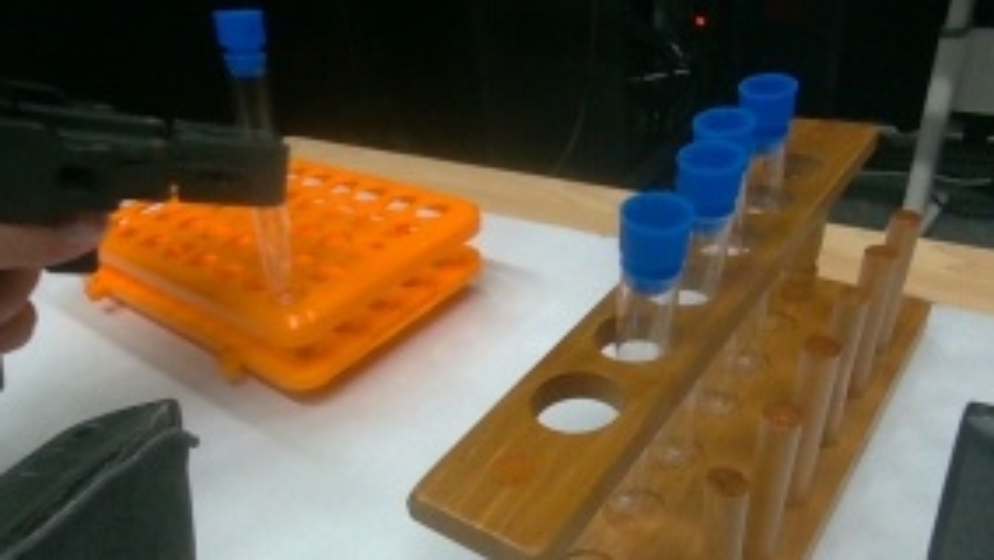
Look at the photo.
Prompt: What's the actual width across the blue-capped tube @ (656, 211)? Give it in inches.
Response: 0.5 in

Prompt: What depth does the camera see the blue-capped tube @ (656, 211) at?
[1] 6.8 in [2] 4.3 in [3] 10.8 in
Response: [1]

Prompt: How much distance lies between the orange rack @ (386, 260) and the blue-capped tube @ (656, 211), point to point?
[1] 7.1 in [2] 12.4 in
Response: [1]

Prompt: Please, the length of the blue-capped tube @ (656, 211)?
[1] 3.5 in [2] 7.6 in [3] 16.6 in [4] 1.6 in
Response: [4]

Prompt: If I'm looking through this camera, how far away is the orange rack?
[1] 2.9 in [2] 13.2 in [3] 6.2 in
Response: [2]

